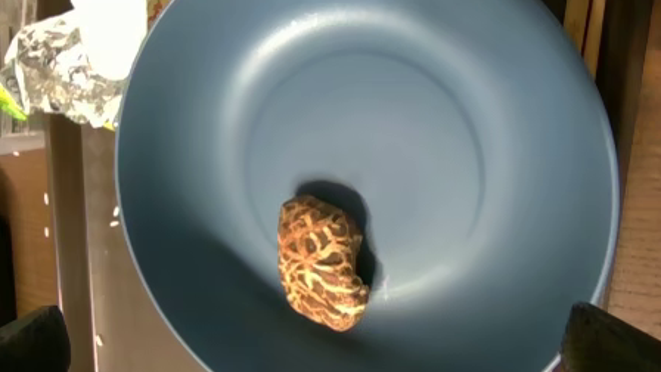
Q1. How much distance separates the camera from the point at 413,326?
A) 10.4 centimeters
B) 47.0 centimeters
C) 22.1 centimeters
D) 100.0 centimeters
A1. C

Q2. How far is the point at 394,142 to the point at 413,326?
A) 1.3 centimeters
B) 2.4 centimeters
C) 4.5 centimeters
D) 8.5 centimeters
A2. D

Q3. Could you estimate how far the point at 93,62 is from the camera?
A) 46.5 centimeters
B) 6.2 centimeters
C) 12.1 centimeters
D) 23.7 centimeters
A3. D

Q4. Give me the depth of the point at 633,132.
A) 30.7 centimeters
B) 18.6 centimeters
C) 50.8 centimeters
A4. B

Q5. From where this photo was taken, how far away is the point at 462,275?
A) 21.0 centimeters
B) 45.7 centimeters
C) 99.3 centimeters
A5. A

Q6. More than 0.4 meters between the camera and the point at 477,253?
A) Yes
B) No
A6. B

